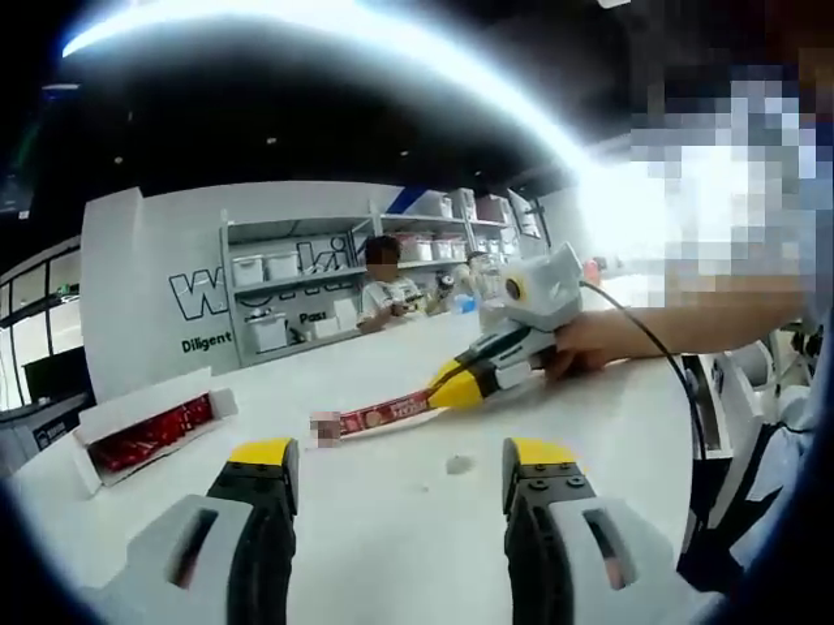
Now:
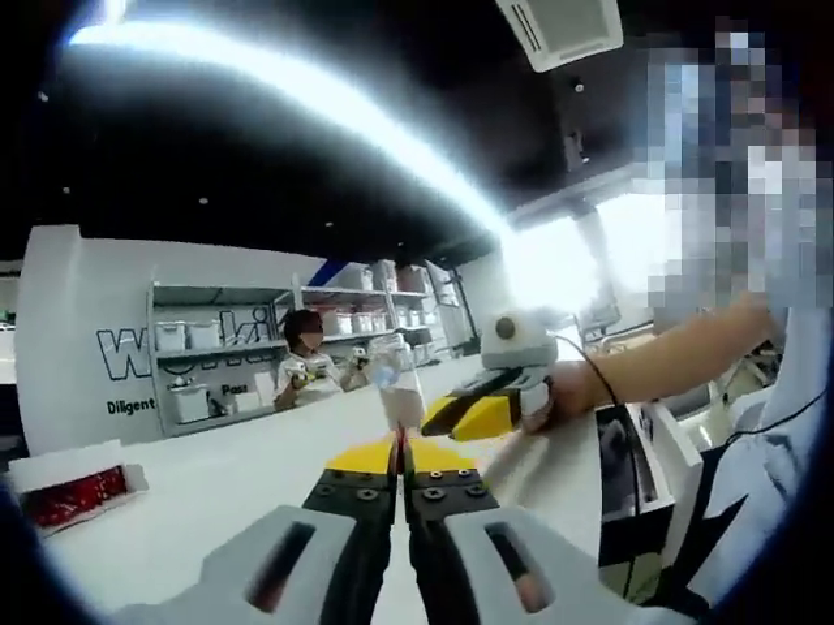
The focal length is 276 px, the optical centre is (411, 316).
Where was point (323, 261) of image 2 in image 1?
[401, 188]
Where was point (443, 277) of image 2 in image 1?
[525, 207]
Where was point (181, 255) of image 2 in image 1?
[253, 195]
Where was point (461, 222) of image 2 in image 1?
[541, 152]
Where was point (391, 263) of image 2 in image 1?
[470, 192]
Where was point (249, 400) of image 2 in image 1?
[328, 326]
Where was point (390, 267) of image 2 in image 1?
[469, 196]
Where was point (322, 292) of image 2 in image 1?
[401, 219]
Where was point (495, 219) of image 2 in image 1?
[574, 152]
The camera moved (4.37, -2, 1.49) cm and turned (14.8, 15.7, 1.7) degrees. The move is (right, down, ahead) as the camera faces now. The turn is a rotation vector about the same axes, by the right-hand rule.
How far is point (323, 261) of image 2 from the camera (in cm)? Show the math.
In image 1: (401, 188)
Lens distortion: too large to triangulate
Estimated depth ≈ 387.3 cm
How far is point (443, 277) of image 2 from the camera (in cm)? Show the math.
In image 1: (525, 207)
Lens distortion: too large to triangulate
Estimated depth ≈ 237.2 cm
